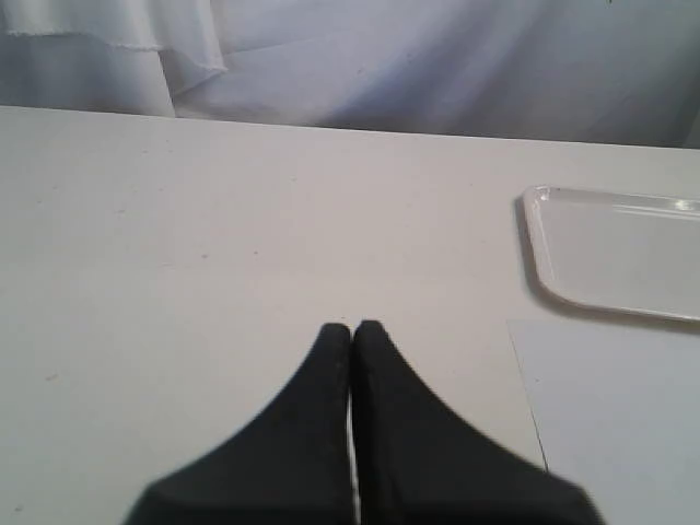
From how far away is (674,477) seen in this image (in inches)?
11.67

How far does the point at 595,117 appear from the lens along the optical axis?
864 mm

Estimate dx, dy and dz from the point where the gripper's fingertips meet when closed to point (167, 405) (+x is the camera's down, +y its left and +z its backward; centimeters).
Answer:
(7.0, 11.1, -21.1)

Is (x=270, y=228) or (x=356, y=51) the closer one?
(x=270, y=228)

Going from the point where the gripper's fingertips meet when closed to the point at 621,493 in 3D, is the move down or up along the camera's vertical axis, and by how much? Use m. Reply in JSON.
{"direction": "down", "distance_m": 0.103}

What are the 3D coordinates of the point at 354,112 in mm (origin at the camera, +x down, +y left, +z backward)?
(-203, -11, -866)

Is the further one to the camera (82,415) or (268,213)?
(268,213)

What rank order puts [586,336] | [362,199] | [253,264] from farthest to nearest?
[362,199] → [253,264] → [586,336]

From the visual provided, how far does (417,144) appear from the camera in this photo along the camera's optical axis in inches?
26.02

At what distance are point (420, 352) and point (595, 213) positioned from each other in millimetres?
273

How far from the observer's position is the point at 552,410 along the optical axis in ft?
1.089

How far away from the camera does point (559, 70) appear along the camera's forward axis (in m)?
0.825

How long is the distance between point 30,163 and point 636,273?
2.022 ft

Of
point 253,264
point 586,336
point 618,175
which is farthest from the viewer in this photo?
point 618,175

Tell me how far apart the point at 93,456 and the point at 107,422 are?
22 millimetres

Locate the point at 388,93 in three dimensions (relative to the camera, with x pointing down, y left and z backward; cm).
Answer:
(-22.8, -6.4, -84.7)

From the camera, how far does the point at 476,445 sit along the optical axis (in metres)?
0.070

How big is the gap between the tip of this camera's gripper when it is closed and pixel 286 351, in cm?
25.6

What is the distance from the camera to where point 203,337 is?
0.378 m

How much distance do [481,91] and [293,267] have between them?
21.13 inches

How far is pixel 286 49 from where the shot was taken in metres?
0.821

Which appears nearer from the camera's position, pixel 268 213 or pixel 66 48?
pixel 268 213

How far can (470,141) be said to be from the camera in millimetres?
671

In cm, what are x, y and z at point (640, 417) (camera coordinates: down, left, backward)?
(10.8, -17.7, -32.9)

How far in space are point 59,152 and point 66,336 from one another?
32.5 centimetres

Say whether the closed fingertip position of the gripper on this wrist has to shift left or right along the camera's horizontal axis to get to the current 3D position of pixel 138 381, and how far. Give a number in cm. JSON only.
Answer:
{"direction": "left", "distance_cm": 13.5}

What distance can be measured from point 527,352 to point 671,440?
0.307 feet
